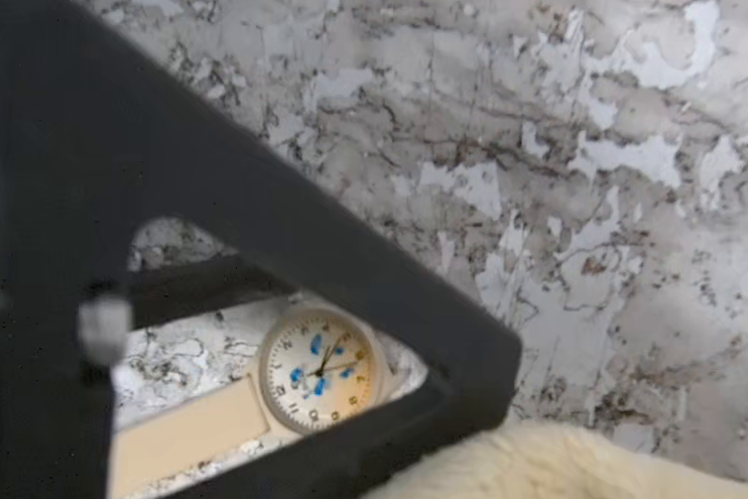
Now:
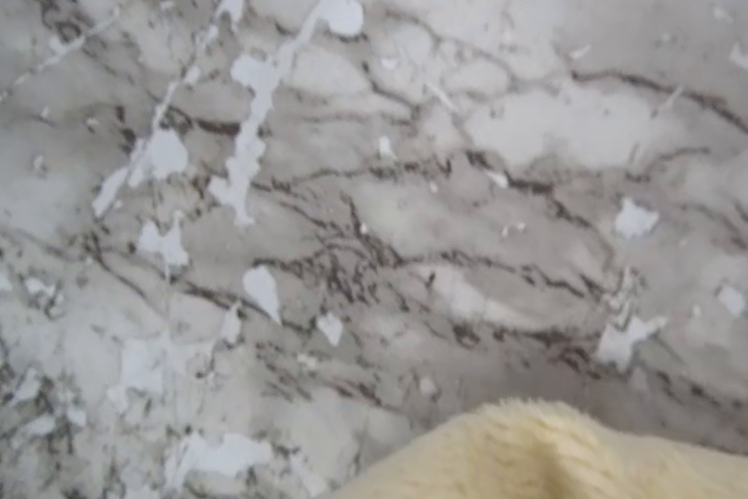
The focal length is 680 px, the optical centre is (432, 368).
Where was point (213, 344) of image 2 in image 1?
[323, 15]
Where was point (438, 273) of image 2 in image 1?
out of view
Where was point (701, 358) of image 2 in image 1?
out of view
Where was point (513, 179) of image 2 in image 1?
out of view
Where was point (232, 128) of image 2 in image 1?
out of view
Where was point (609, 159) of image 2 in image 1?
out of view
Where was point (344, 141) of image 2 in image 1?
out of view
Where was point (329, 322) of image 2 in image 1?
out of view
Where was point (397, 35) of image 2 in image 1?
out of view
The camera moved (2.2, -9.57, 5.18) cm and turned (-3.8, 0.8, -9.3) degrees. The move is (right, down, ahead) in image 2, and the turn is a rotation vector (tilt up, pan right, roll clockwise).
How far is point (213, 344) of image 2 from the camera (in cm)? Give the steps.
In image 1: (323, 15)
Lens distortion: small, but non-square pixels can throw off triangulation
Depth ~ 11.6 cm
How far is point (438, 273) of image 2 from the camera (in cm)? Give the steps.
In image 1: out of view, so can't triangulate
Depth ~ 11.4 cm
